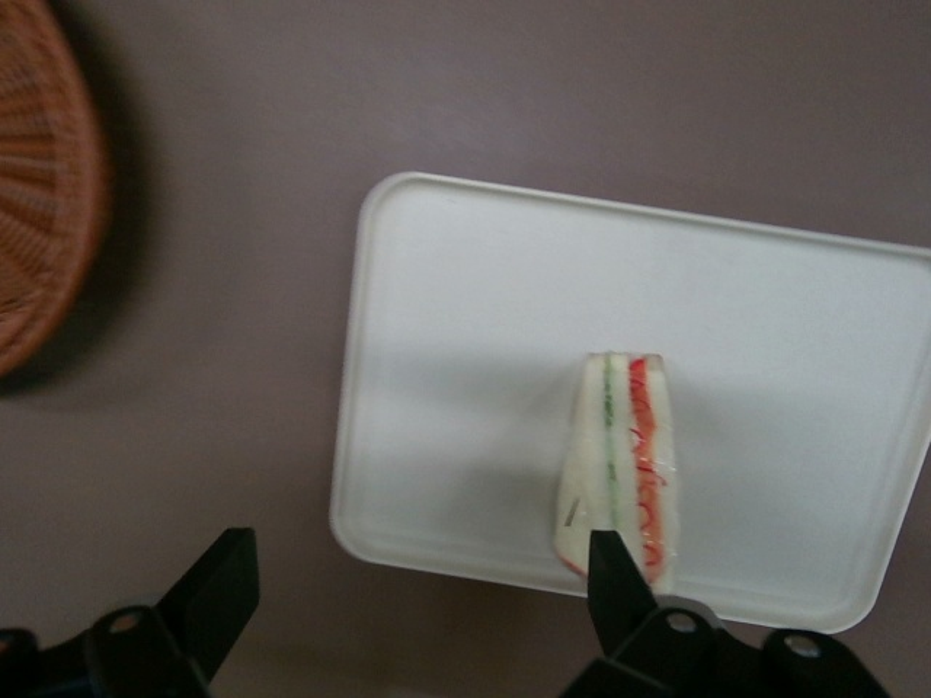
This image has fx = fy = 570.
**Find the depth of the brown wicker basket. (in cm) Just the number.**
34.8

